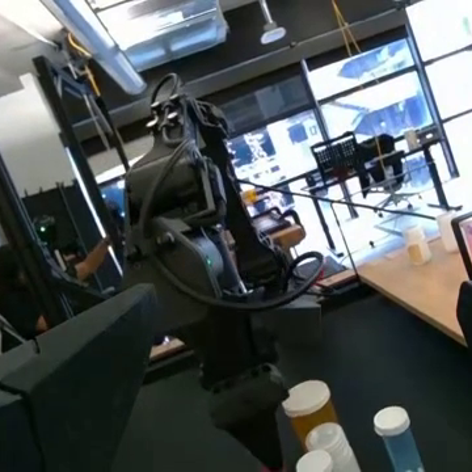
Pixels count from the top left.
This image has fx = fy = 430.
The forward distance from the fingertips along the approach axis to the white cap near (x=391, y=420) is 6 in.
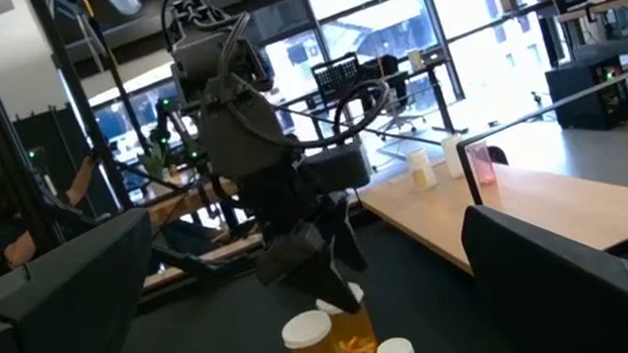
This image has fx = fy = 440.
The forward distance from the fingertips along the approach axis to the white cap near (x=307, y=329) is 8 in.
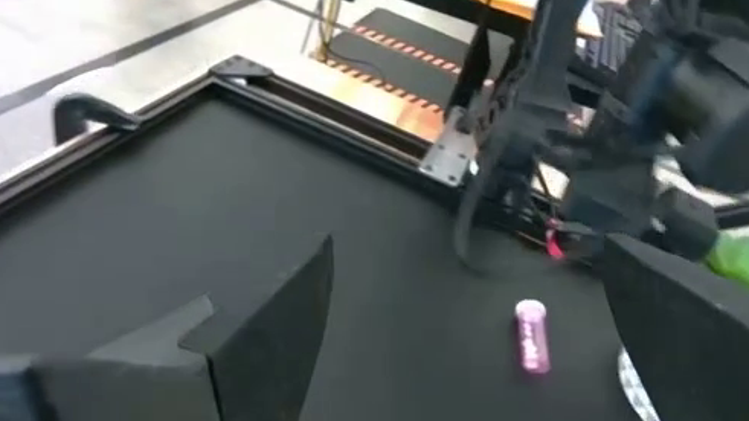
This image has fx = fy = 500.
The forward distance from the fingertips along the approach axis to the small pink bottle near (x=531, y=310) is 12 in.
